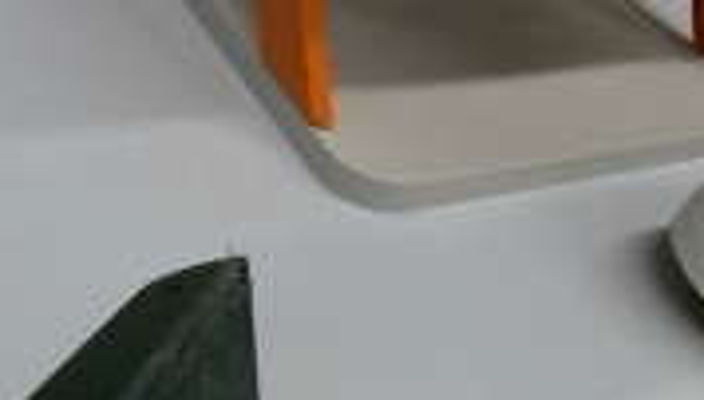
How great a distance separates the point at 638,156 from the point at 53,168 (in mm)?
208

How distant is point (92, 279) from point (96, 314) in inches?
0.48

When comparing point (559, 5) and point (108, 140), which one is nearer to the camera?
point (108, 140)

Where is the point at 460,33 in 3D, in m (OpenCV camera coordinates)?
(0.046, -0.069, 0.359)

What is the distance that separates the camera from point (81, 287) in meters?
0.217

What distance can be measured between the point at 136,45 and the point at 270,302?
0.123m

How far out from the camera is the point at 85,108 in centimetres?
27.3

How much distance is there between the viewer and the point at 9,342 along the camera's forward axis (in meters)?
0.200

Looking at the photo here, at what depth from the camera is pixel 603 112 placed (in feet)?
1.110

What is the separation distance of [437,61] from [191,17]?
92mm

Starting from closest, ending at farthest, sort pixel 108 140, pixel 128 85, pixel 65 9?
pixel 108 140, pixel 128 85, pixel 65 9

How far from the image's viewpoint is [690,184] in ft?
1.091

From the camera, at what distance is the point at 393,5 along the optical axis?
0.363m

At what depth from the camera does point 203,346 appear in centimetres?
8.5

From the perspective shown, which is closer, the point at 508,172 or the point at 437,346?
the point at 437,346

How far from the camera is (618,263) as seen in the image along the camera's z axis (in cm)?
27.8

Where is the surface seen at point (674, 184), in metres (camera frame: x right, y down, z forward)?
(0.129, -0.007, 0.329)

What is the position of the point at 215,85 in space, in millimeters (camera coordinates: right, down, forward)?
(-44, -38, 300)

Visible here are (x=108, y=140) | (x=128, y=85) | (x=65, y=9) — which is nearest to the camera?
(x=108, y=140)

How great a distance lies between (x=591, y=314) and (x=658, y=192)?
0.291 feet

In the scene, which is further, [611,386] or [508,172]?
[508,172]

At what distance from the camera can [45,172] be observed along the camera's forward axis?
9.71 inches

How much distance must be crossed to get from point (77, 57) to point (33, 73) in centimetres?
1.7
